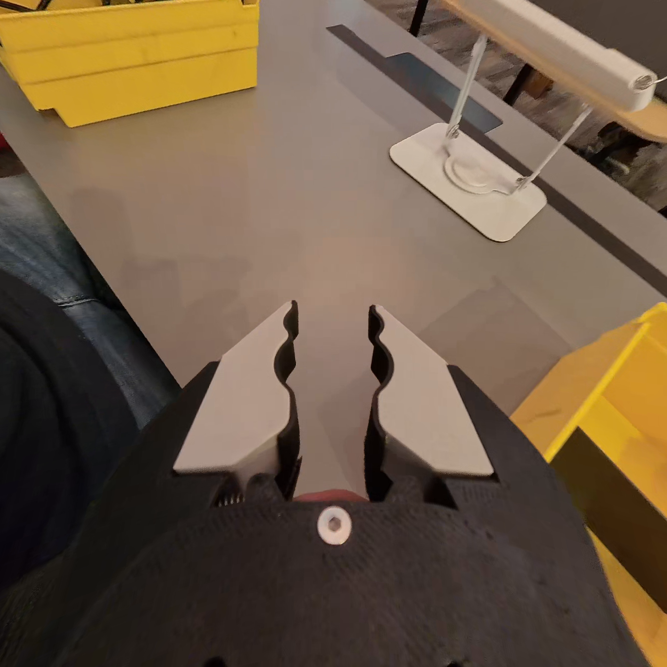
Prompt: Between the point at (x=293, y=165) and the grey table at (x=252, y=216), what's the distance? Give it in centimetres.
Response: Somewhere around 10.9 centimetres.

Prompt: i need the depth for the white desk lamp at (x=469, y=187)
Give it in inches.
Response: 16.5 inches from the camera.

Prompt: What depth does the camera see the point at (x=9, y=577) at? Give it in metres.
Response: It's roughly 0.175 metres from the lens.

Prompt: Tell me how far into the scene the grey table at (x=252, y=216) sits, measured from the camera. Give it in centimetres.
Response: Estimated at 33.8 centimetres.

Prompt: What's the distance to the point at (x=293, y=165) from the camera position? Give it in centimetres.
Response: I'd estimate 38.5 centimetres.

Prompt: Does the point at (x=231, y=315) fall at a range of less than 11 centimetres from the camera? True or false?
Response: false

